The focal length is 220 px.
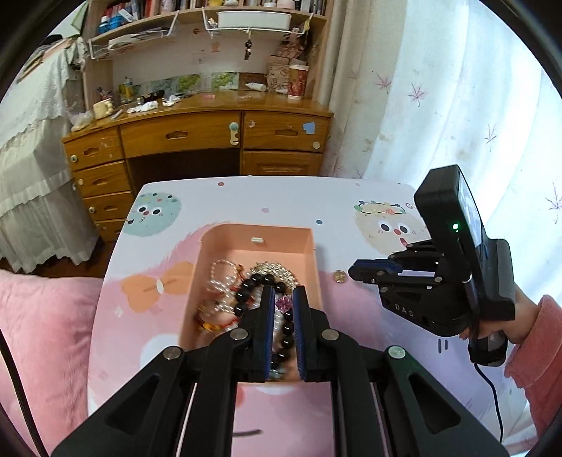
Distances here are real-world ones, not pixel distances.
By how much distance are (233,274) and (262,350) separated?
0.20 m

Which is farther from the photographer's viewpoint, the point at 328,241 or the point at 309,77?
the point at 309,77

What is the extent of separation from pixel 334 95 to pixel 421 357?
2.914 feet

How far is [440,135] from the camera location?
0.38 m

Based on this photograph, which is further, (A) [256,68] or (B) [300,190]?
(A) [256,68]

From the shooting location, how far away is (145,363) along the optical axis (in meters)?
0.17

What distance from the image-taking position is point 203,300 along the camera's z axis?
21.5 cm

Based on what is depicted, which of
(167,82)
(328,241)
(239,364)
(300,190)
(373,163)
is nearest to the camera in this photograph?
(239,364)

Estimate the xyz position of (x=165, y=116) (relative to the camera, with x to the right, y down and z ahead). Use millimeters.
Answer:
(-408, -434, 607)

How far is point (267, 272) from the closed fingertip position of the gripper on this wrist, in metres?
0.12

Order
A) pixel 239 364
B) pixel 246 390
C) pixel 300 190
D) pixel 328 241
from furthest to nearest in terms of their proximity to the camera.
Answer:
pixel 300 190, pixel 328 241, pixel 246 390, pixel 239 364

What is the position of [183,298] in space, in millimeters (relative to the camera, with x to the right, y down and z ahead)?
(-114, 71, 230)

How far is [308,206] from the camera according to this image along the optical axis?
0.38 meters

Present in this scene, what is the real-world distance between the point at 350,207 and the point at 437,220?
0.29 meters

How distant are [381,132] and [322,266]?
430 millimetres

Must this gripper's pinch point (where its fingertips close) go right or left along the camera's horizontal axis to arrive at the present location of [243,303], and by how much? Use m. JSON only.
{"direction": "left", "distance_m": 0.033}

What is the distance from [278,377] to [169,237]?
0.786 feet

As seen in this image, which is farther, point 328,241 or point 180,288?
point 328,241

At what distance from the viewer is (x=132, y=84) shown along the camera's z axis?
78.9 centimetres

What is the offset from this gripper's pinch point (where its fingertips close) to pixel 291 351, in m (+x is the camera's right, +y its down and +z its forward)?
(0.012, 0.078, 0.066)

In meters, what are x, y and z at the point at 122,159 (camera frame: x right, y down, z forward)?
(-0.645, -0.323, 0.670)

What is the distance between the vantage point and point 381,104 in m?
0.48

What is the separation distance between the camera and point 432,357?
19.6 centimetres

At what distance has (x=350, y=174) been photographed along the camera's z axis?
69.8 cm

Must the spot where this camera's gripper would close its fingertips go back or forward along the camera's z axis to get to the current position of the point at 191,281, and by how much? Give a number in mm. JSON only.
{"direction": "forward", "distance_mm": 65}

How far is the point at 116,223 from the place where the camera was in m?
0.87

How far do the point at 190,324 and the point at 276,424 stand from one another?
12.7 cm
